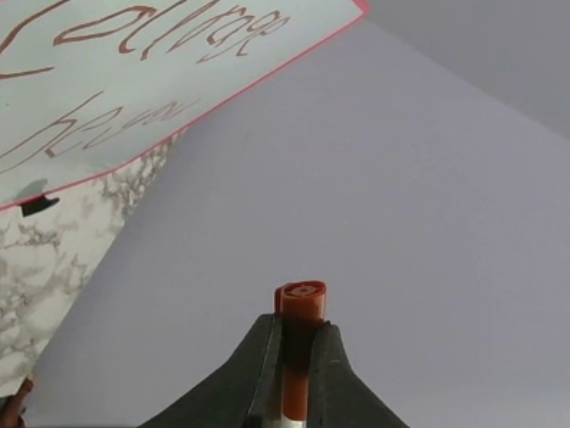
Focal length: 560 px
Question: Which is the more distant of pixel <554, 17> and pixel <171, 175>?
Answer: Pixel <171, 175>

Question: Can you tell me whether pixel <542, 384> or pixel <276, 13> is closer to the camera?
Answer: Pixel <276, 13>

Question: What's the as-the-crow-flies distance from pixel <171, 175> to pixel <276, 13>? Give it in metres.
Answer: 0.542 metres

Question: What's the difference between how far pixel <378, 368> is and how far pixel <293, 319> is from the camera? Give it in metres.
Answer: 0.656 metres

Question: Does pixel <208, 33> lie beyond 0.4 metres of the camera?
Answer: No

